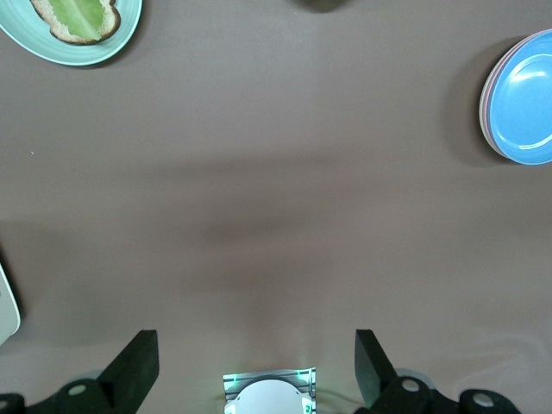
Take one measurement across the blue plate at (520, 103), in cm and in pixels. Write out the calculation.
Actual span ≈ 17.9 cm
Opposite edges: (520, 48), (520, 162)
Span in pixels = 162 − 48 = 114 px
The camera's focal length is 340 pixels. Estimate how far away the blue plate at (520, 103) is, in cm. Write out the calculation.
Distance = focal length × actual span ÷ span in pixels = 340 × 17.9 ÷ 114 = 53.4 cm
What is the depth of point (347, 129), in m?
0.536
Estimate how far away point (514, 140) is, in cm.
55.6
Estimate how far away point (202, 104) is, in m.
0.504
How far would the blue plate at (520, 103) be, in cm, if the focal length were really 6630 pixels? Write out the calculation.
Distance = focal length × actual span ÷ span in pixels = 6630 × 17.9 ÷ 114 = 1041.0 cm
